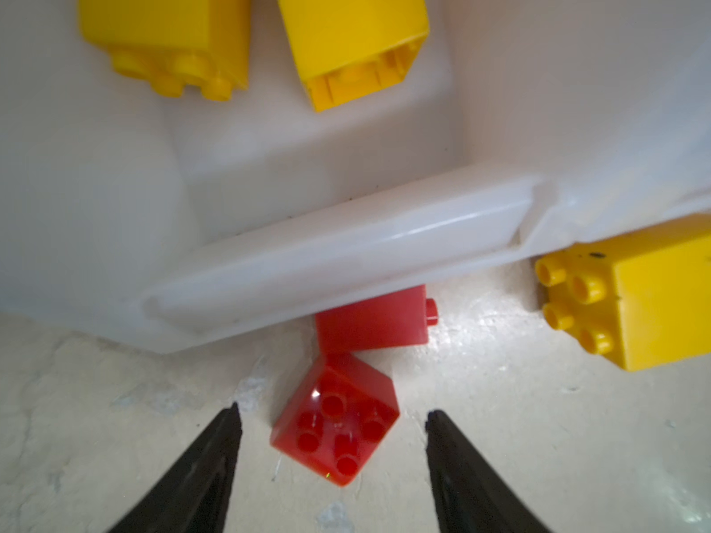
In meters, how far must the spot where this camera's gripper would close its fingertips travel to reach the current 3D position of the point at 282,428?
0.02

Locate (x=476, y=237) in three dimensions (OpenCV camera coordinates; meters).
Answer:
(0.028, -0.006, 0.071)

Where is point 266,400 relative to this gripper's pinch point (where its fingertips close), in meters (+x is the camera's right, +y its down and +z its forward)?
(-0.032, 0.004, 0.029)

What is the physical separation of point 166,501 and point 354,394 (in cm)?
5.8

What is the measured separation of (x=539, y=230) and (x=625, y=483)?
0.438 feet

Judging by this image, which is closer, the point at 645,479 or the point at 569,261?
the point at 569,261

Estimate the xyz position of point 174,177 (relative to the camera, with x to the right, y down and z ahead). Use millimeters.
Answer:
(-62, -29, 98)

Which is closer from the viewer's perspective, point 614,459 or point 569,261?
point 569,261

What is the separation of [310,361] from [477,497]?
72 mm

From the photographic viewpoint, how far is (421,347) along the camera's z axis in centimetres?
12.0

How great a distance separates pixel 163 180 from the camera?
0.09m

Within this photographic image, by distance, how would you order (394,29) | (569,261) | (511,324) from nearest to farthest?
(394,29) → (569,261) → (511,324)

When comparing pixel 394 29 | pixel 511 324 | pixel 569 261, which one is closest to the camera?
pixel 394 29

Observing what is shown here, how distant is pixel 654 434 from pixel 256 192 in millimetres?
180

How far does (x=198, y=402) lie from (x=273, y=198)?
0.290 feet

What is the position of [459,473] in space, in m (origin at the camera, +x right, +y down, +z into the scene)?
(0.025, 0.047, 0.074)

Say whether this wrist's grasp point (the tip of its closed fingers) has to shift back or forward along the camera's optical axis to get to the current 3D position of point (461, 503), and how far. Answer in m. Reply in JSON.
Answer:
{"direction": "back", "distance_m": 0.021}

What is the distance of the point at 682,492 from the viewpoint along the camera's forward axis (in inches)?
5.30

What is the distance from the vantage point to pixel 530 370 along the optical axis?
122 mm

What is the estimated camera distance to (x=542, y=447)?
13.0 centimetres

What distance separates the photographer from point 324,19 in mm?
67

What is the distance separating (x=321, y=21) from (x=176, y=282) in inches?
2.59

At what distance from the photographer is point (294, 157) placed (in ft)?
0.34

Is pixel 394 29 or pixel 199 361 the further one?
pixel 199 361

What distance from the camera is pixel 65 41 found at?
67 mm

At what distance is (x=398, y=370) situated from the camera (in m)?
0.12

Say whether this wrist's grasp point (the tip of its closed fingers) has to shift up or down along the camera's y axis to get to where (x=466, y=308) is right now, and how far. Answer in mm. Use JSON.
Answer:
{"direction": "up", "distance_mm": 34}
